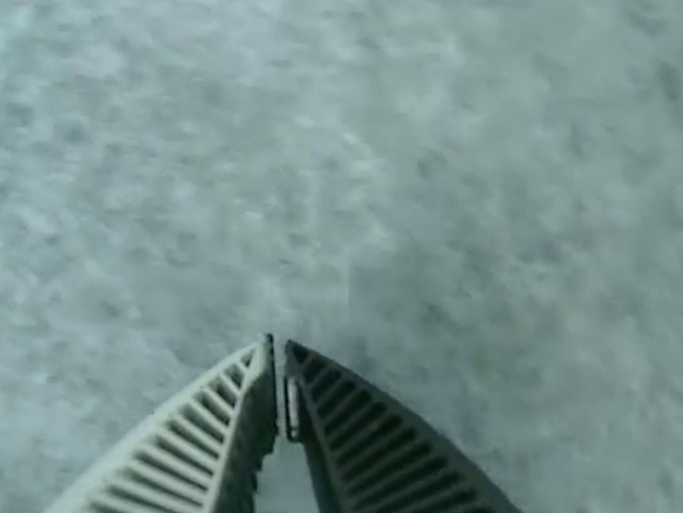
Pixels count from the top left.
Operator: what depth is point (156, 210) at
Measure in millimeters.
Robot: 139 mm
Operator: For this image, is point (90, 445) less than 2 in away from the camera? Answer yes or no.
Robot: no
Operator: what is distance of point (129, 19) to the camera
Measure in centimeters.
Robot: 14.0 cm
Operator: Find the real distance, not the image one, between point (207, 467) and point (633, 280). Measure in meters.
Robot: 0.126 m
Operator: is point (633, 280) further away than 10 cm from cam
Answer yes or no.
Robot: yes
